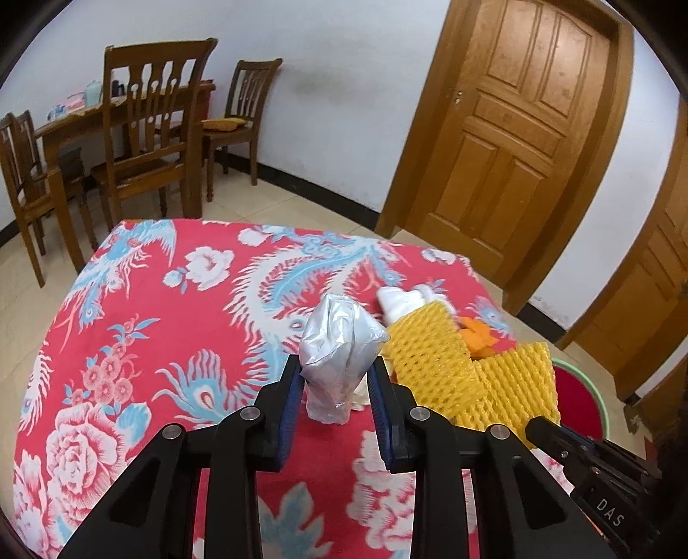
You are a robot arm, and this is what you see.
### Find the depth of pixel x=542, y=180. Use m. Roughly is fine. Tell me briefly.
Roughly 1.0 m.

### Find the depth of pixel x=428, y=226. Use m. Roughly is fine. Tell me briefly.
Roughly 1.5 m.

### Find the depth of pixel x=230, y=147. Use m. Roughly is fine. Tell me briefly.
Roughly 1.7 m.

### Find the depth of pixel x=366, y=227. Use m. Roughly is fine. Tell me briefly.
Roughly 1.6 m.

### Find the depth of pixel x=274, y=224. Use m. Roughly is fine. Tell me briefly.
Roughly 1.4 m.

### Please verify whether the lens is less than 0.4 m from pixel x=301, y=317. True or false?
true

